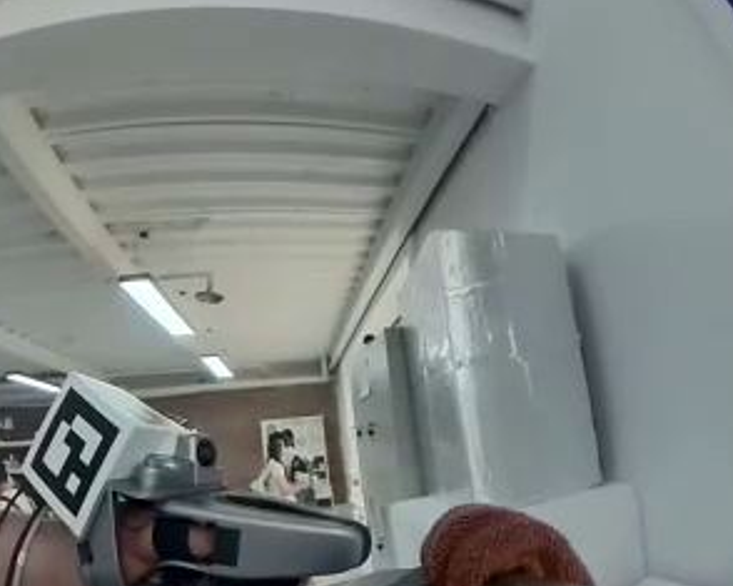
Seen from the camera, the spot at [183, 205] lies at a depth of 230.8 cm.
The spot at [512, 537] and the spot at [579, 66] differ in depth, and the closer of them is the spot at [512, 537].
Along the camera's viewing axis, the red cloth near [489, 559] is 8.0 cm out.
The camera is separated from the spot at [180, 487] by 18.6 cm.
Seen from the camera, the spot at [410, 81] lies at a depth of 131.8 cm.
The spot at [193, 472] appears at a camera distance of 20.4 cm.
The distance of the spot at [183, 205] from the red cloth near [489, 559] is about 257.7 cm.
